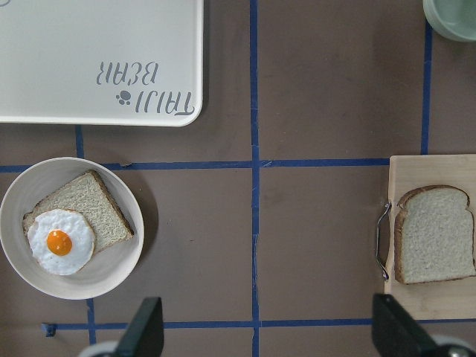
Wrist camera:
Straight-line distance, gripper fingertips to the bread @ (433,222) in centimetres? Number only. -> 40.0
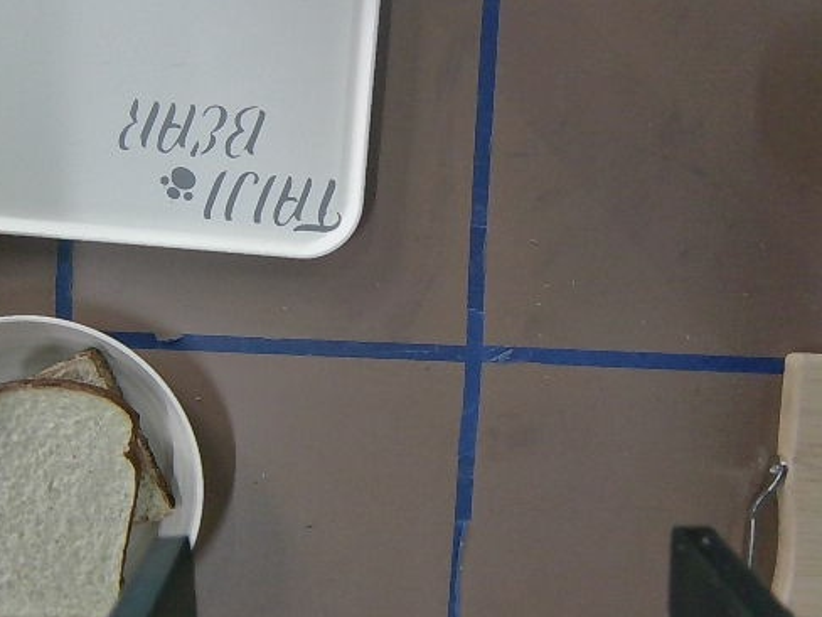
Straight-line distance, gripper fingertips to the bread @ (37,494) in centimetres? Number only. -> 33.9
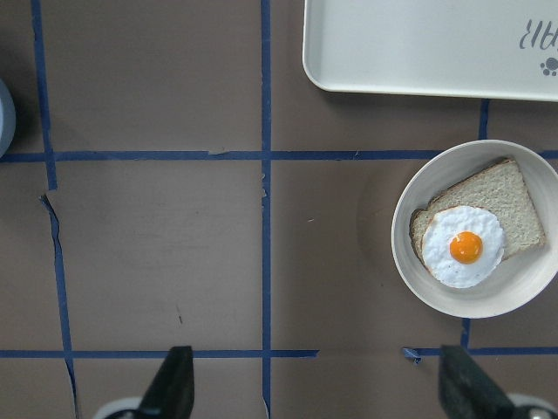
Straight-line distance, gripper fingertips to the bread in centimetres? Number only. -> 36.8
